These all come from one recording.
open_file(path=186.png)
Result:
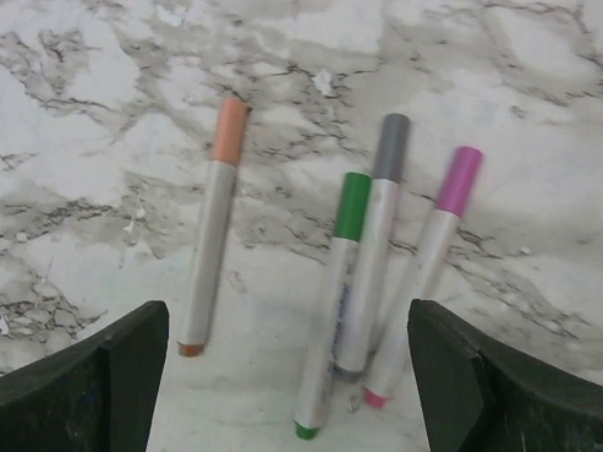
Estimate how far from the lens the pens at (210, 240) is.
23.0 cm.
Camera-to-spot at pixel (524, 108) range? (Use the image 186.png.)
21.8 cm from the camera.
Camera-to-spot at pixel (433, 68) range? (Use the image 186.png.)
Its depth is about 22.6 cm.
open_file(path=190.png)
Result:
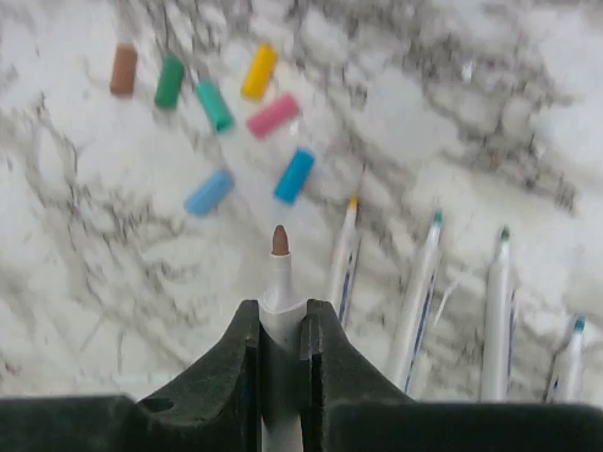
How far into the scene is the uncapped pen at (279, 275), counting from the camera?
Close to 14.1 cm.
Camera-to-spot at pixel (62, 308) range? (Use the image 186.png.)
The camera is 24.4 cm from the spot at pixel (62, 308).
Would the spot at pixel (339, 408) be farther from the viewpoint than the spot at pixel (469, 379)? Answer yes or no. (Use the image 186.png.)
Yes
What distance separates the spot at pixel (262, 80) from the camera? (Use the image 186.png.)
About 23.7 cm.
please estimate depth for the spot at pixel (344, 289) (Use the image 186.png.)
Roughly 21.5 cm from the viewpoint.
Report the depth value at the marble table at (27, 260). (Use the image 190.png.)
32.3 cm from the camera.
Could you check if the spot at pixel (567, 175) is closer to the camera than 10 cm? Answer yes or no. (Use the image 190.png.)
No
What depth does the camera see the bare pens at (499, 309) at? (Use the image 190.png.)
I'd say 22.8 cm.
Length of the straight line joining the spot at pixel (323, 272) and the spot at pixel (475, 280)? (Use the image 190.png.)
Just about 7.9 cm.
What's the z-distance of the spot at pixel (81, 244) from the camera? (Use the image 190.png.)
Estimated at 31.2 cm.
